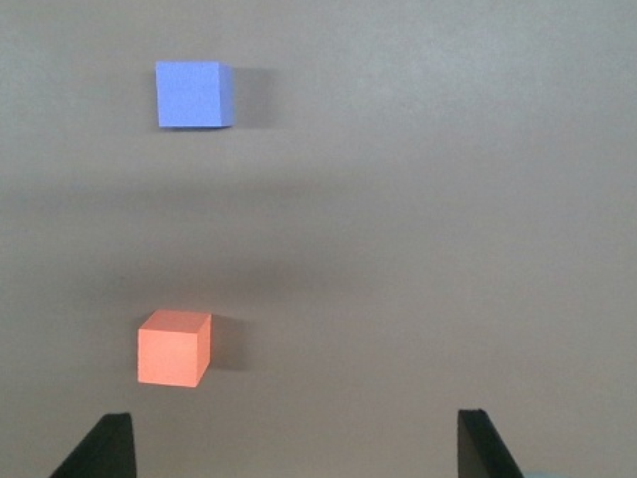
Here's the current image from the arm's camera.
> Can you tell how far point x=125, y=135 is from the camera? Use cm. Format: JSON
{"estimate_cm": 58.3}
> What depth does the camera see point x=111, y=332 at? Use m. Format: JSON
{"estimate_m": 0.639}
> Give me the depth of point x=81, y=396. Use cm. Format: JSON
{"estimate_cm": 66.0}
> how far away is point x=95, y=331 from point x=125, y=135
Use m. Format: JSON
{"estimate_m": 0.229}
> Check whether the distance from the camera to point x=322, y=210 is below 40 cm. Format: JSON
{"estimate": false}
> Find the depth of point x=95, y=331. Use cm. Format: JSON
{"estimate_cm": 63.9}
